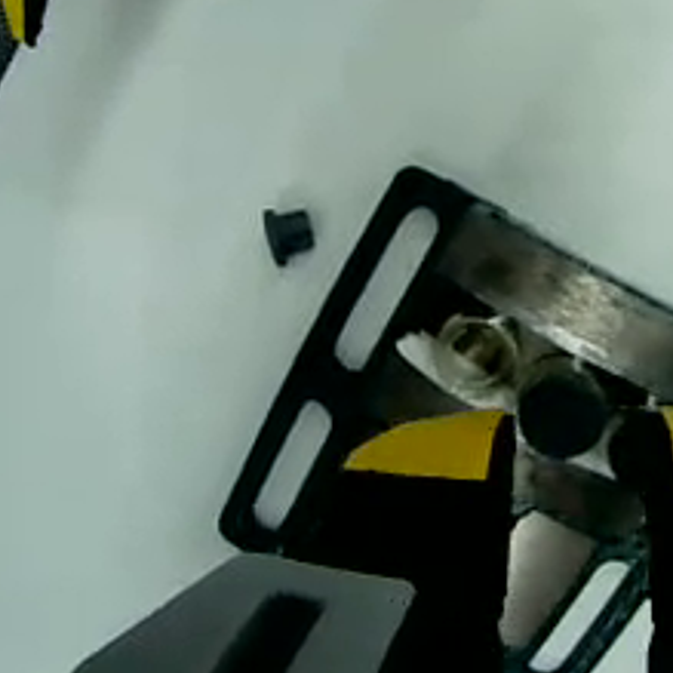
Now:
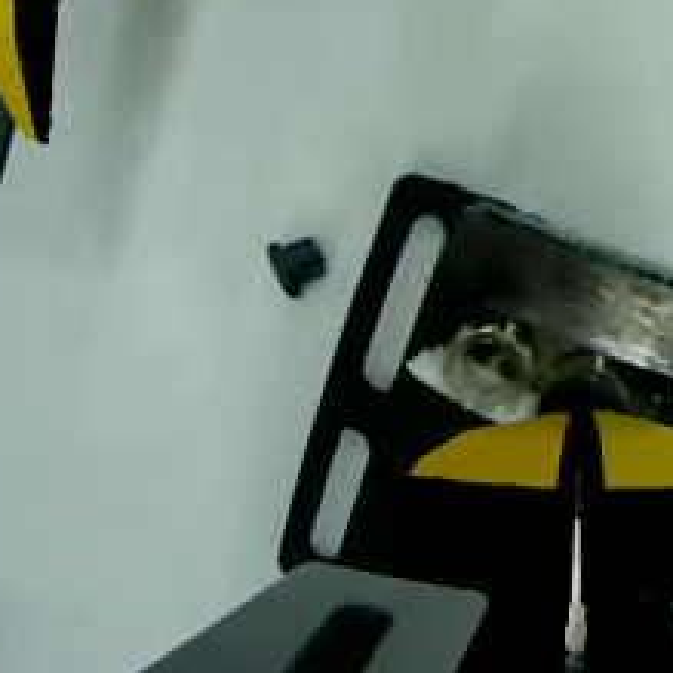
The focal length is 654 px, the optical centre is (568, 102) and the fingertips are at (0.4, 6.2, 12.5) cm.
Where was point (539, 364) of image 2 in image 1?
[523, 360]
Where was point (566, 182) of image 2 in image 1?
[557, 192]
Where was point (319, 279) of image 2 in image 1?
[306, 252]
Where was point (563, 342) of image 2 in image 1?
[546, 343]
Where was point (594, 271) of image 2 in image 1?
[584, 281]
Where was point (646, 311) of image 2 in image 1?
[628, 324]
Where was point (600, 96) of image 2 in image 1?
[594, 110]
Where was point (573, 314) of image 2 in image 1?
[560, 318]
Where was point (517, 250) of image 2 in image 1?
[515, 251]
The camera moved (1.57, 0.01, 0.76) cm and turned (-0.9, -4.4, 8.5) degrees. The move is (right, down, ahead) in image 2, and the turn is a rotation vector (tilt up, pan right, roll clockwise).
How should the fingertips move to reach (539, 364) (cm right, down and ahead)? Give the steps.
In image 1: (523, 360)
Lens distortion: noticeable, but triangulation still works here
Corrected for the turn = (523, 360) rotated by (0.9, 4.4, -8.5) degrees = (611, 348)
Shift in x = 611 − 539 = 72 px
Pixels from centre = 611 − 568 = 43 px
Depth = (focal length × move right − pixels from centre × move ahead) ÷ shift = (654 × 1.57 − 43 × 0.76) ÷ 72 = (1026.78 − 32.68) ÷ 72 = 994.1 ÷ 72 = 13.8 cm
Right of the camera ≈ -0.7 cm
Down from the camera ≈ 5.8 cm
Offset = (right, down, depth) − fingertips = (-0.7, 5.8, 13.8) − (0.4, 6.2, 12.5) = (-1.1, -0.4, 1.3) cm
Would closing now pinch that exact spot? maybe
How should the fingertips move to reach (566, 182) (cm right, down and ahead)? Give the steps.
In image 1: (557, 192)
Lens distortion: small
Corrected for the turn = (557, 192) rotated by (0.9, 4.4, -8.5) degrees = (620, 179)
Shift in x = 620 − 566 = 54 px
Pixels from centre = 620 − 568 = 52 px
Depth = (focal length × move right − pixels from centre × move ahead) ÷ shift = (654 × 1.57 − 52 × 0.76) ÷ 54 = (1026.78 − 39.52) ÷ 54 = 987.26 ÷ 54 = 18.3 cm
Right of the camera = (x − centre x) × depth ÷ focal length = (566 − 568) × 18.3 ÷ 654 = -0.1 cm
Down from the camera = (y − centre y) × depth ÷ focal length = (182 − 102) × 18.3 ÷ 654 = 2.2 cm
Offset = (right, down, depth) − fingertips = (-0.1, 2.2, 18.3) − (0.4, 6.2, 12.5) = (-0.5, -4.0, 5.8) cm
Would closing now pinch that exact spot? no
